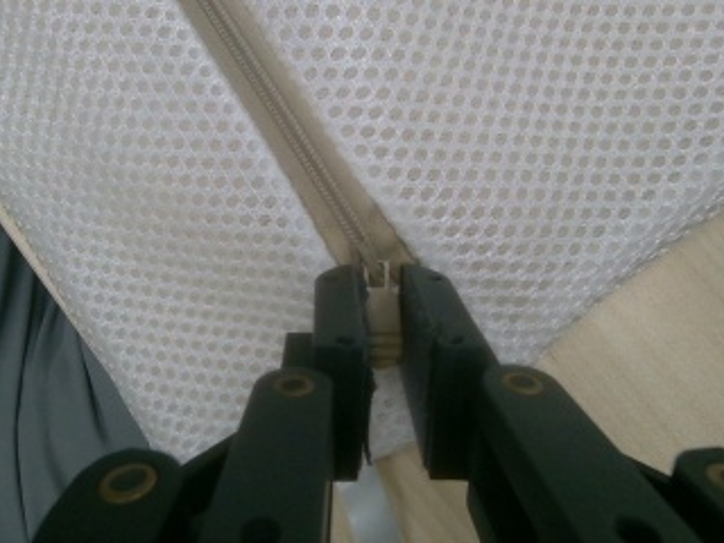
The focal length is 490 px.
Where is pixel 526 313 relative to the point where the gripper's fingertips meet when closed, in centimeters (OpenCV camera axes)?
(4.0, 0.4, 1.6)

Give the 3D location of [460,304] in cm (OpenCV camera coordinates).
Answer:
(1.7, 0.6, 8.7)

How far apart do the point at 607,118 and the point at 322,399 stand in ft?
0.362

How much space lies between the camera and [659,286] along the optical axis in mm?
138

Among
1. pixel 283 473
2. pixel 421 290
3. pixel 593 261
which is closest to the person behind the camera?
pixel 283 473

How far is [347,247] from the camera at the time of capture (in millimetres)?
109

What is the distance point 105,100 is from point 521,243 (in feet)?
0.375

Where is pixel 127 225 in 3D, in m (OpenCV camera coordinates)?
(-0.057, -0.011, 0.116)

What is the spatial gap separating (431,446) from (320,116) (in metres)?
0.085

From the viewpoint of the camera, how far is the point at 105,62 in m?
0.128

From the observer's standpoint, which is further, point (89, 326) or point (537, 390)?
point (89, 326)

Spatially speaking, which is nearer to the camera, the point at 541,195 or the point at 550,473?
the point at 550,473

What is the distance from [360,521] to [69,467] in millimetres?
145

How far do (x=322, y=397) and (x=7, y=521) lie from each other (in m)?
0.217

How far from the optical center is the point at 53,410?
20.8 cm

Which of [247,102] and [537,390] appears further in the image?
[247,102]

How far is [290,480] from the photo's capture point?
2.05 inches

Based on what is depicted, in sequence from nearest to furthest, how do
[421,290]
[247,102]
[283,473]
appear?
1. [283,473]
2. [421,290]
3. [247,102]

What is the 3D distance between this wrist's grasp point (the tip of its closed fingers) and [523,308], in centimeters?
4.0

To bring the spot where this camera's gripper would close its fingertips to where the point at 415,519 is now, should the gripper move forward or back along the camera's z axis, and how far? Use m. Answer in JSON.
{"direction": "forward", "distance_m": 0.025}

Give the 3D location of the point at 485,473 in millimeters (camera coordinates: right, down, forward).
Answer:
(17, 29, 71)

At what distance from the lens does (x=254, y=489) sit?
0.166 ft

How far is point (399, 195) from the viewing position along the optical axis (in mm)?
123

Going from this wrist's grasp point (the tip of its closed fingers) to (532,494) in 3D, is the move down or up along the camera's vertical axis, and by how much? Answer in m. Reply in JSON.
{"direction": "down", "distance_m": 0.018}

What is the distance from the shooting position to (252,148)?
0.108 m

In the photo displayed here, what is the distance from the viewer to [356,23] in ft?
0.415

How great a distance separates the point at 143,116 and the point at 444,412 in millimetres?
92
